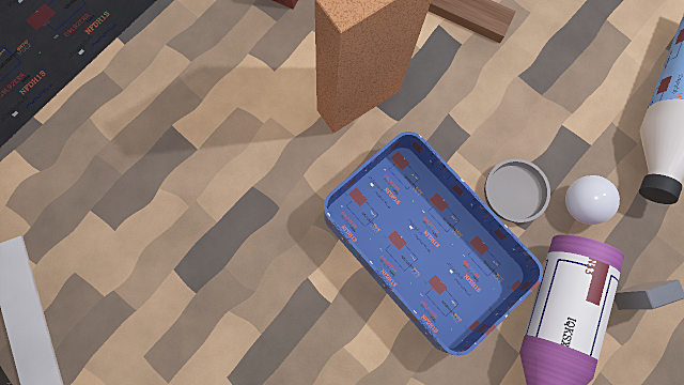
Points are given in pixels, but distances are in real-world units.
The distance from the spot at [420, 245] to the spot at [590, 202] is 0.145 m.
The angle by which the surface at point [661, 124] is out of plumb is 27 deg.
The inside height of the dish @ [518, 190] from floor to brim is 0.009 m.
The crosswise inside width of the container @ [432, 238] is 0.100 m.
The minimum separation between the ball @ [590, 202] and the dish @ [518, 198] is 0.013 m.
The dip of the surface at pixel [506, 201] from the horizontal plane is 0 deg.
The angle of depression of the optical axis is 77 deg.
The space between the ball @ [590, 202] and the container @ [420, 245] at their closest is 0.058 m.
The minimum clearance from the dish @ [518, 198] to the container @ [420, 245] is 0.012 m.
